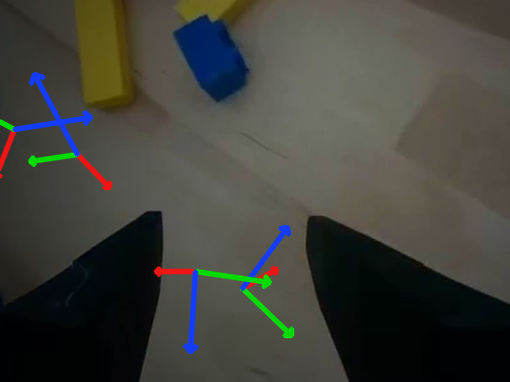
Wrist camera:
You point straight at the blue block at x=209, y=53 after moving 0.7 cm to the left and 3.3 cm up.
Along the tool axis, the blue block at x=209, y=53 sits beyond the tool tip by 10.1 cm.
